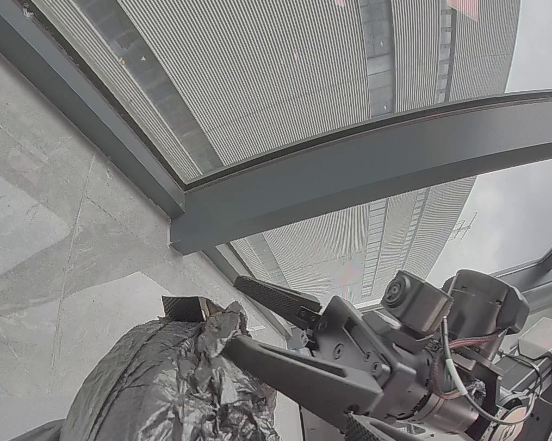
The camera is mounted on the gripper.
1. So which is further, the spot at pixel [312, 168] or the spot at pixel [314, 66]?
My answer is the spot at pixel [312, 168].
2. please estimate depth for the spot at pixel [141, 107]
Around 551 mm.
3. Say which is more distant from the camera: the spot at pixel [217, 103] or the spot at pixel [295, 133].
I think the spot at pixel [295, 133].
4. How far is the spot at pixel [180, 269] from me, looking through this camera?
It's about 635 mm away.
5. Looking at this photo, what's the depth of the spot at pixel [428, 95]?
I'd estimate 638 mm.
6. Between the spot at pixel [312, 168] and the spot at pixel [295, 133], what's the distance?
Around 106 mm.
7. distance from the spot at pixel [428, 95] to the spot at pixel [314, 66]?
They're about 293 mm apart.
